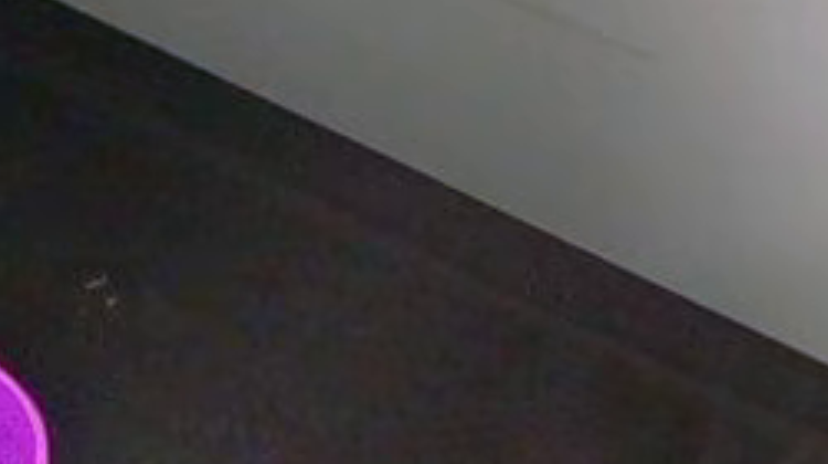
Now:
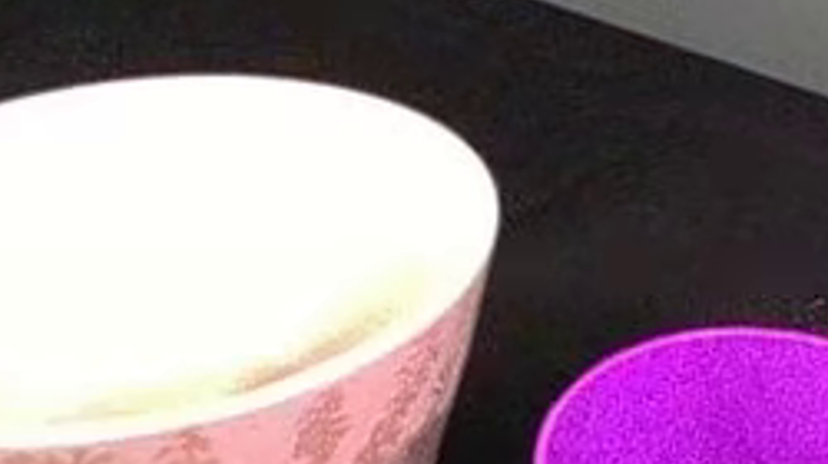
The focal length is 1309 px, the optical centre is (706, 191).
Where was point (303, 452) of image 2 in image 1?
out of view
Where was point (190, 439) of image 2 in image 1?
out of view
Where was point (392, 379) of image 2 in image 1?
out of view
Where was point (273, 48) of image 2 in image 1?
out of view
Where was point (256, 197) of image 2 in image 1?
out of view
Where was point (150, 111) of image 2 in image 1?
out of view
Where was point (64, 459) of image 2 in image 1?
out of view
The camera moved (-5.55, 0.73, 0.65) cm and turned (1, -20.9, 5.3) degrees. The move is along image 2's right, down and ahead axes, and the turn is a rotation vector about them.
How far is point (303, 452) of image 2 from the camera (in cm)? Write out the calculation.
In image 1: out of view, so can't triangulate
Depth ≈ 21.1 cm
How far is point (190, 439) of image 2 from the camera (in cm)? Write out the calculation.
In image 1: out of view, so can't triangulate
Depth ≈ 19.5 cm
